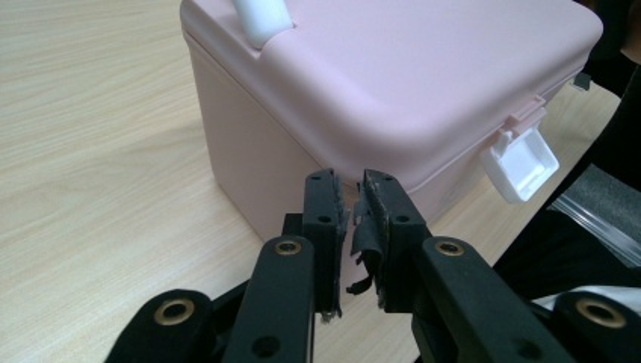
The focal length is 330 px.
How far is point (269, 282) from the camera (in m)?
0.061
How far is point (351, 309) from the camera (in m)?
0.217
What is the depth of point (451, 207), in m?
0.276
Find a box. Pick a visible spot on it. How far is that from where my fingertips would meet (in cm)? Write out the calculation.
Where the fingertips would meet: at (348, 203), depth: about 11.4 cm
Box: at (404, 88), depth: about 12.3 cm
Forward = object depth - fingertip depth = 12.3 - 11.4 = 0.9 cm
Right of the fingertips: about 2.2 cm
Down from the fingertips: about -4.2 cm
Total distance = sqrt(forward^2 + right^2 + down^2) = sqrt(0.9^2 + 2.2^2 + (-4.2)^2) = 4.8 cm
